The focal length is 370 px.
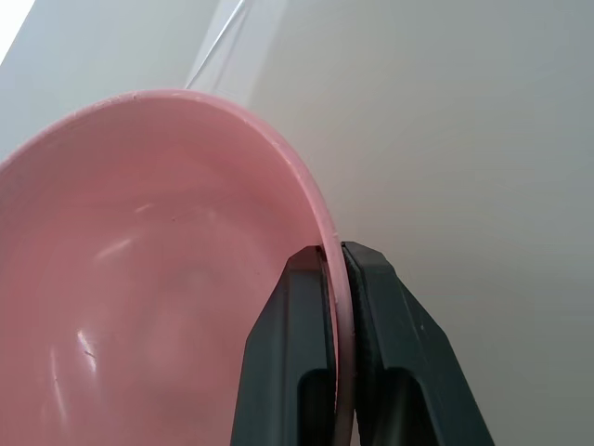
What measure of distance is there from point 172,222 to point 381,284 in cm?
9.4

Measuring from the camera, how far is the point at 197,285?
0.134 m

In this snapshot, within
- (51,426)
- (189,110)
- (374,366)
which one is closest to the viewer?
(374,366)

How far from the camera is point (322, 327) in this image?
0.062 metres

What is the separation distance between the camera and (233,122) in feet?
0.298

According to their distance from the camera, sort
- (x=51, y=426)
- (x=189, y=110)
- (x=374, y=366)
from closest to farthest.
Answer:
(x=374, y=366) < (x=189, y=110) < (x=51, y=426)

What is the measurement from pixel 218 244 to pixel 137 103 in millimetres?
54

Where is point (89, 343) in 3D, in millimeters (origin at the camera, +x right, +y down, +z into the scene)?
(-81, 46, 142)

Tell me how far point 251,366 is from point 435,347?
31mm

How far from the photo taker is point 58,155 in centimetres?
11.7

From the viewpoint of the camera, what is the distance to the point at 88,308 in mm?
145

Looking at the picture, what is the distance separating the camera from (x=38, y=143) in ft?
0.370

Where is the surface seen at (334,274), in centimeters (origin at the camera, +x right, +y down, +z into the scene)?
(0.7, 1.0, 7.3)

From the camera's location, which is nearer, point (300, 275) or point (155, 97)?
point (300, 275)

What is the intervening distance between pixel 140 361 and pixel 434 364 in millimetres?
114

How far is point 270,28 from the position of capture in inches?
8.86

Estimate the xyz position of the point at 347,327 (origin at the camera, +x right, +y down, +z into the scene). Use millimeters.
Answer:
(10, 19, 69)

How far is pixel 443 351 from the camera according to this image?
2.41 inches

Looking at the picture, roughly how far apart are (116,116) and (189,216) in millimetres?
43

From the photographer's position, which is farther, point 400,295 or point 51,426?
point 51,426

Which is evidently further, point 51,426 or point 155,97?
point 51,426

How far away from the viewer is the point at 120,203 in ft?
0.448

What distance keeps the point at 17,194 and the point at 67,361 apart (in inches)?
2.62
